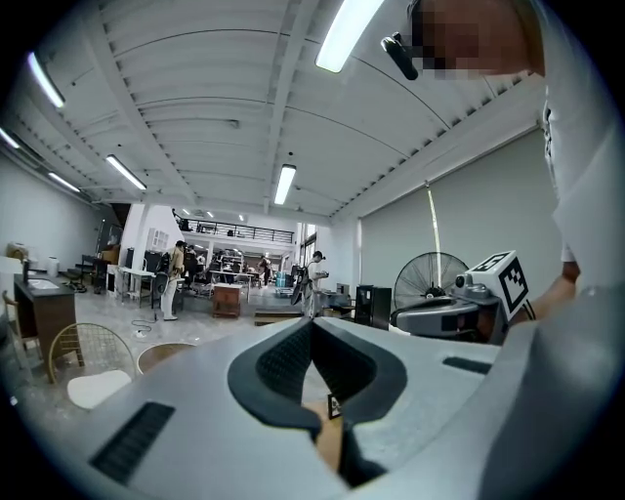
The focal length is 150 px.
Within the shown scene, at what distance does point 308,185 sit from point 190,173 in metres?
2.400

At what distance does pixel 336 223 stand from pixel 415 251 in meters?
2.531

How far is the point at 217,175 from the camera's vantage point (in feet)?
8.030

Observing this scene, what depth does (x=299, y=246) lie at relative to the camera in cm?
563.5

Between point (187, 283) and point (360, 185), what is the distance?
5.011 meters

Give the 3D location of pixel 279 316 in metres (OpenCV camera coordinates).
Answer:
(-0.740, 1.732, 3.361)

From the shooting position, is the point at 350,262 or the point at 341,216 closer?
the point at 350,262

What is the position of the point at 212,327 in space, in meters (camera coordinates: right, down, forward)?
(-1.901, 1.592, 2.350)

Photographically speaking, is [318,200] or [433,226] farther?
[318,200]

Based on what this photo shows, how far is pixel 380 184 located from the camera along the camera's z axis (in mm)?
2467

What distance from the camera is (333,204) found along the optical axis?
3622 mm

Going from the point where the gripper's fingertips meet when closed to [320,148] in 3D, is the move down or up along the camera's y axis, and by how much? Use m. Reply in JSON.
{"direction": "up", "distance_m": 1.452}

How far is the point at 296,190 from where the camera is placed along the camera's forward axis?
3.071 m

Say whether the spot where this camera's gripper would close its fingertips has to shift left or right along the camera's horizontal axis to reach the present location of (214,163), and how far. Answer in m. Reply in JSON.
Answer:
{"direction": "left", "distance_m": 1.678}

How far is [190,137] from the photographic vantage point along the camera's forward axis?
1.464m

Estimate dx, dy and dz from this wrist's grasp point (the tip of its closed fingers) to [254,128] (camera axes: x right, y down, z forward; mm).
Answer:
(-715, -1552, 1404)

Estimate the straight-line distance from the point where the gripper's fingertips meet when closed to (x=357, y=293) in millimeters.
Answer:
2371

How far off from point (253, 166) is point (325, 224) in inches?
105.48

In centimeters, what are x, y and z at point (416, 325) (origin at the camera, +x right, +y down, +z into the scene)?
(13.5, 10.2, 15.0)

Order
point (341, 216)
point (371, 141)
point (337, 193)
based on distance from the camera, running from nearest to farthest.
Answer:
point (371, 141) < point (337, 193) < point (341, 216)

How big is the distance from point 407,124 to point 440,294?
1.920 metres

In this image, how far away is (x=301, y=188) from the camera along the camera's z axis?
2.999m

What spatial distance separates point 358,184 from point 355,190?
0.835 feet

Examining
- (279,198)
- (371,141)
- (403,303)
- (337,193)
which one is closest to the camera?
(403,303)

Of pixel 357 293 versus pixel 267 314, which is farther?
pixel 267 314

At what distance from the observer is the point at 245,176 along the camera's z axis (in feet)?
8.375

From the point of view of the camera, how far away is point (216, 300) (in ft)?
9.742
